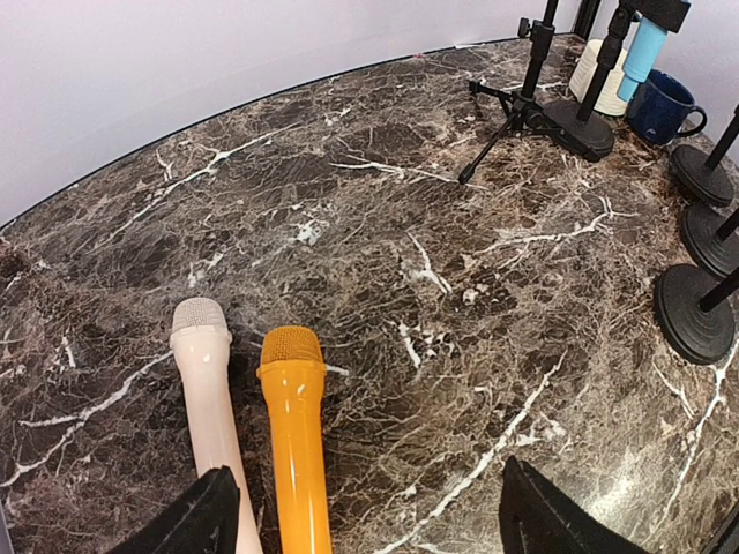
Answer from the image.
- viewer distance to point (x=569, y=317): 320 mm.
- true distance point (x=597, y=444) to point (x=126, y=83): 625 mm.
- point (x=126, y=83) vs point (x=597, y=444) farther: Point (x=126, y=83).
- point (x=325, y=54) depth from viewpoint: 506 mm.
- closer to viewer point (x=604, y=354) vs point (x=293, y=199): Point (x=604, y=354).
